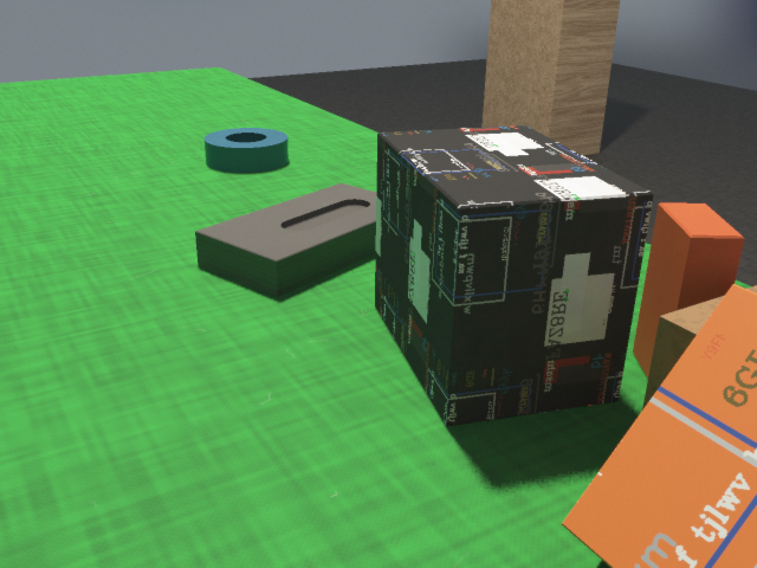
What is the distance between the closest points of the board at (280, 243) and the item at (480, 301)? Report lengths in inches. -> roughly 2 inches
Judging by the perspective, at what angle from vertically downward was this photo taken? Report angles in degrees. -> roughly 65 deg
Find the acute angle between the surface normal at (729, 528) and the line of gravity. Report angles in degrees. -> roughly 49 deg
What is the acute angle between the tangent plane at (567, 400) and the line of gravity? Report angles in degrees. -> roughly 0 deg
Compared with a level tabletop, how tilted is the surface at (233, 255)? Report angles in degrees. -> roughly 90 deg
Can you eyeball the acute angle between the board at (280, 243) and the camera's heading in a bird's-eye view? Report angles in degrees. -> roughly 39 deg
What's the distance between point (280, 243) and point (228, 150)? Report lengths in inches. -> roughly 8 inches
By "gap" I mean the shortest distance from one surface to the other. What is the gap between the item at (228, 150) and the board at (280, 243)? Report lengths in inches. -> roughly 4 inches
